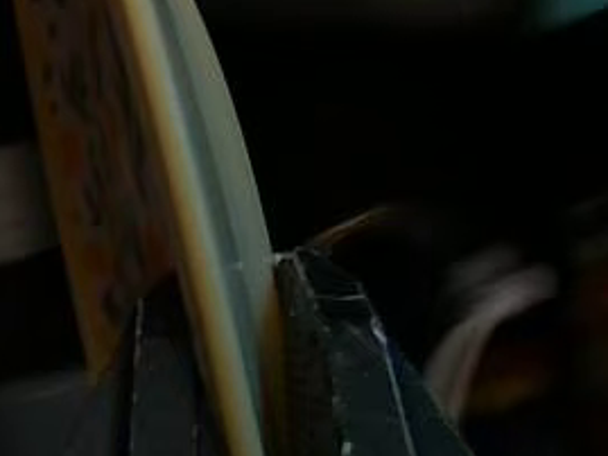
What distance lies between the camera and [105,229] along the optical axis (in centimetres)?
17.6

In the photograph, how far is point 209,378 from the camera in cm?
8.6

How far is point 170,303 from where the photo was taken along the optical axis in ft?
0.307

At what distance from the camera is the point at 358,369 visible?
86 millimetres

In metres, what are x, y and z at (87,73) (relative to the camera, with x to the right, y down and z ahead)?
(-0.040, -0.029, 0.166)

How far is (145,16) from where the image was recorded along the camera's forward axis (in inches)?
3.52

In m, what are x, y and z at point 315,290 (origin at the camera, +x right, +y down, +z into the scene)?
(0.001, 0.006, 0.095)

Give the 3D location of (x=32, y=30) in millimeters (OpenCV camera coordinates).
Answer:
(-59, -43, 191)

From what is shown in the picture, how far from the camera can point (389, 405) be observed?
8.3 cm

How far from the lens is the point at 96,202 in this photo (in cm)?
17.7

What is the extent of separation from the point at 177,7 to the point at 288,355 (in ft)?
0.128

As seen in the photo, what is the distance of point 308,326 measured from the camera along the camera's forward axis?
0.091 m

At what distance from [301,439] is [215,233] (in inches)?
0.80

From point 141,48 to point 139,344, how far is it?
2.9 cm

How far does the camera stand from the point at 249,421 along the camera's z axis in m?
0.084
